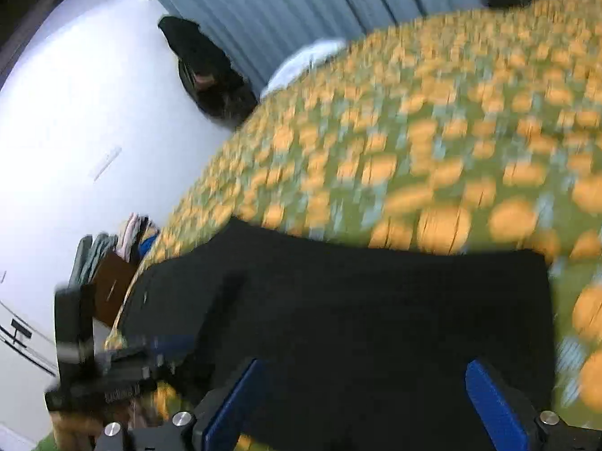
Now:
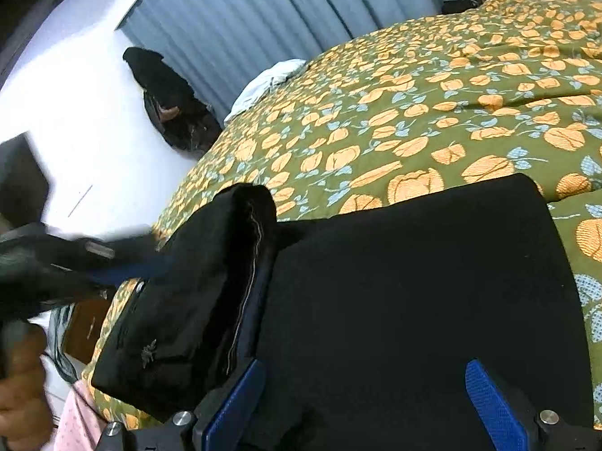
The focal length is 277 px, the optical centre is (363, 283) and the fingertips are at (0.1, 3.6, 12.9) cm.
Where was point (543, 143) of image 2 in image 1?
[570, 199]
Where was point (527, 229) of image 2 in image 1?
[525, 308]
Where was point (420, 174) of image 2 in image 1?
[449, 211]
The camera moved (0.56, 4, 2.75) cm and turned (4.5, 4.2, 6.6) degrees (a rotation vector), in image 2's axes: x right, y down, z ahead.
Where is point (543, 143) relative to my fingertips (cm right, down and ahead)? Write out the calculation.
Same point in image 1: (570, 199)
Lens distortion: too large to triangulate
Depth by eye: about 17.1 cm
Right of the camera: about 14.9 cm
Down from the camera: about -11.6 cm
Offset = (right, down, depth) - fingertips = (14.9, -11.6, 17.1) - (0.1, 3.6, 12.9) = (14.8, -15.2, 4.2) cm
Is that point where the fingertips would close? no
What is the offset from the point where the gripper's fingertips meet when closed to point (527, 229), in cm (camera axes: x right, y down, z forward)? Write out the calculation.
Same point in image 1: (525, 308)
Lens distortion: too large to triangulate
Depth by eye: about 12.7 cm
Right of the camera: about 8.7 cm
Down from the camera: about -2.9 cm
Offset = (right, down, depth) - fingertips = (8.7, -2.9, 12.7) - (0.1, 3.6, 12.9) = (8.6, -6.5, -0.2) cm
Is that point where the fingertips would close? no
